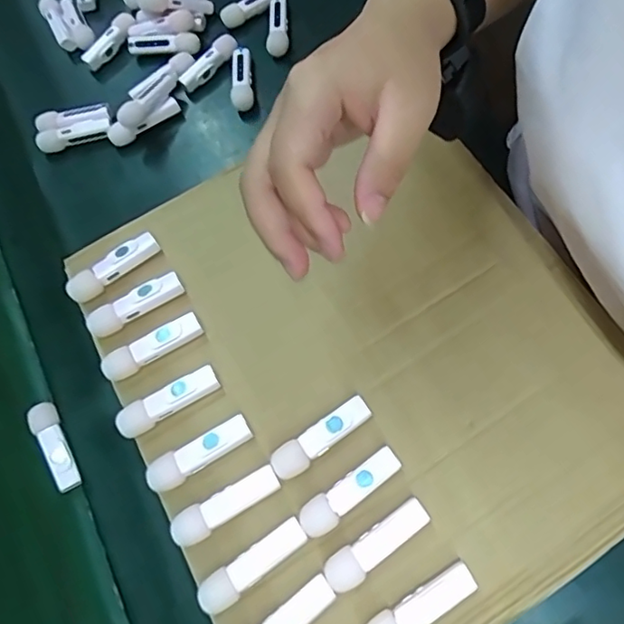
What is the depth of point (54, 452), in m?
0.396
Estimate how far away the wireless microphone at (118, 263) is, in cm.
39.4
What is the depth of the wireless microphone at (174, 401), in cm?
35.5
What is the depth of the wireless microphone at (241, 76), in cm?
51.3
